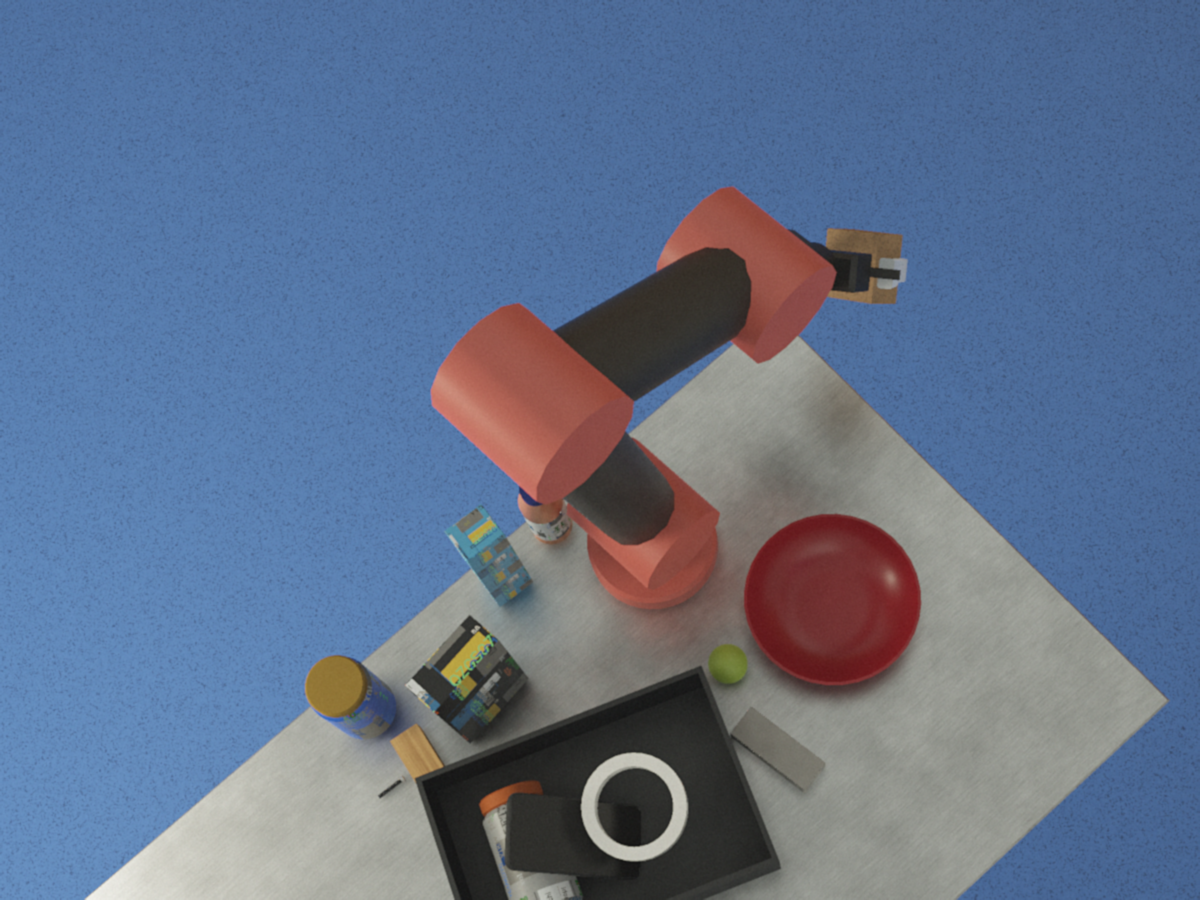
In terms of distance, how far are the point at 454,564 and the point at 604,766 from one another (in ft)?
3.277

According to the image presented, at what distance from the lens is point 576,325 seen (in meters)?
1.305

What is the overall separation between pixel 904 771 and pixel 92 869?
137.0cm

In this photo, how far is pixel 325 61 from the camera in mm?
2949

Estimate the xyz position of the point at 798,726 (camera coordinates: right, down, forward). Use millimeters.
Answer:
(198, 276, 1739)

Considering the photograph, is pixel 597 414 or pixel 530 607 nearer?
pixel 597 414

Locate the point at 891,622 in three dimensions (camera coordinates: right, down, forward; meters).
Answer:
(0.293, 0.173, 1.749)

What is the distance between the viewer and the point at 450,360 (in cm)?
125.4

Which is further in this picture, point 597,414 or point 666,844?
point 666,844

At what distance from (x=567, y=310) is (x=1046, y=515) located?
798mm

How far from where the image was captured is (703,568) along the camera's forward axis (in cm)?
176.7

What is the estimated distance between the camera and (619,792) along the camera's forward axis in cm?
173.6

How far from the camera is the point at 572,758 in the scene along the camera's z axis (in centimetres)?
175.2

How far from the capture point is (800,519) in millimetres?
1764

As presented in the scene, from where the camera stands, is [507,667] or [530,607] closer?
[507,667]

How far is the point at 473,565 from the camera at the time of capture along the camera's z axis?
1.662 m

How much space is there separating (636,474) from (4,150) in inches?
74.71
